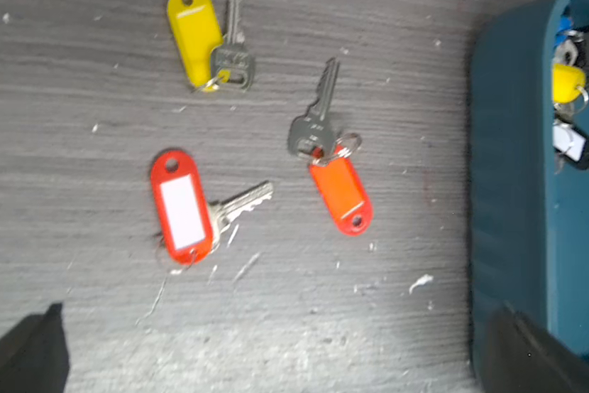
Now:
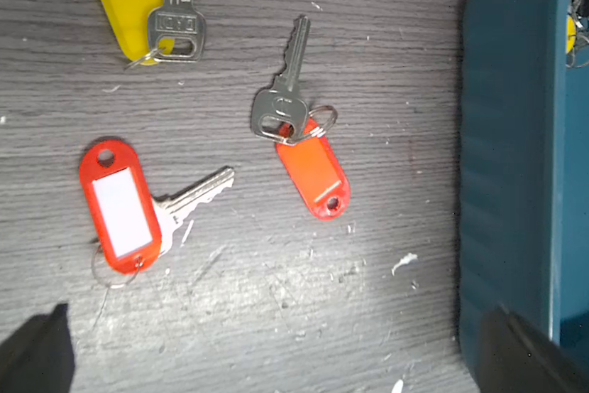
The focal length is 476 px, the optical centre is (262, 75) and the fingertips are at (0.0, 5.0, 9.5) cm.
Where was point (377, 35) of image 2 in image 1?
[395, 78]
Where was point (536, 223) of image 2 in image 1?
[534, 240]
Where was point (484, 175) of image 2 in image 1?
[490, 201]
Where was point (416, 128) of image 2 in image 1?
[431, 160]
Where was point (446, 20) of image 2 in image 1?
[455, 69]
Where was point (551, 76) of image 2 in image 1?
[540, 109]
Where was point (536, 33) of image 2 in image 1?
[527, 75]
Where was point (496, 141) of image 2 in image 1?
[499, 170]
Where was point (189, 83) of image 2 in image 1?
[239, 108]
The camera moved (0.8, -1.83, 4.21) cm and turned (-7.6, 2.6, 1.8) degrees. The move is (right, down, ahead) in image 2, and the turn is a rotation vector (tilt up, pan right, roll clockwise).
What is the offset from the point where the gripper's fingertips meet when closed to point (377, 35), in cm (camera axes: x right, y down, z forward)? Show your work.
Match in image 1: (395, 78)
Lens distortion: small, but non-square pixels can throw off triangulation
Depth: about 22.7 cm
Right of the camera = (x - centre x) * depth / focal length = (377 - 262) * 22.7 / 476 = 5.5 cm
Down from the camera = (y - centre y) * depth / focal length = (35 - 75) * 22.7 / 476 = -1.9 cm
From the fingertips = (right, down, depth) - fingertips = (5.5, -1.9, 22.7) - (0.0, 5.0, 9.5) = (5.5, -6.9, 13.2) cm
Is that point where the fingertips would close? no
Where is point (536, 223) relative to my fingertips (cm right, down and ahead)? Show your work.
Match in image 1: (534, 240)
Lens distortion: small
Without the rotation = (534, 240) rotated by (7.6, -2.6, -1.8) degrees = (501, 161)
Shift in y = 161 - 223 = -62 px
Pixels from centre = 161 - 75 = 86 px
Depth = (focal length * move down - pixels from centre * move ahead) / shift = (476 * (-1.83) - 86 * 4.21) / (-62) = (-871.08 - 362.06) / (-62) = -1233.14 / (-62) = 19.9 cm
Right of the camera: about 11.5 cm
Down from the camera: about 5.8 cm
From the fingertips = (right, down, depth) - fingertips = (11.5, 5.8, 19.9) - (0.0, 5.0, 9.5) = (11.5, 0.8, 10.4) cm
Is that point where the fingertips would close? no
